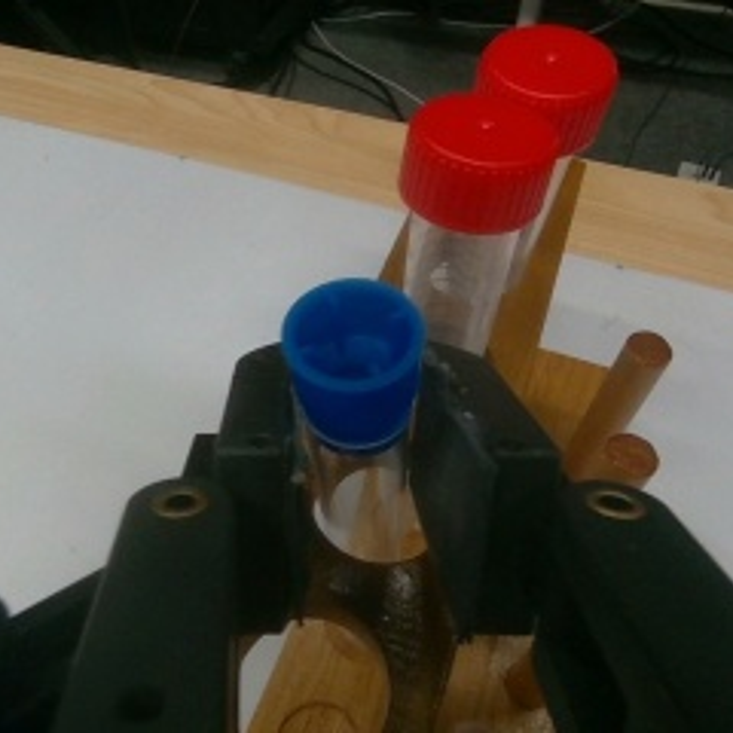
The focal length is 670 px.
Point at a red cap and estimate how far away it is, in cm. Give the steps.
Position in the image: (548, 68)
Edge pixels: (499, 36), (602, 113)
Size in pixels = √((602 - 499)² + (113 - 36)²) = 129 px
Real size ≈ 2.0 cm
Distance from the camera = focal length · real size / size in pixels = 670 · 2.0 / 129 = 10.4 cm
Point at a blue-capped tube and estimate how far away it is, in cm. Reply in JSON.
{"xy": [352, 325], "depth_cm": 7.2}
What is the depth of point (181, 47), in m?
1.445
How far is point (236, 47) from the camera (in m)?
1.491
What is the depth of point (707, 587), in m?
0.058
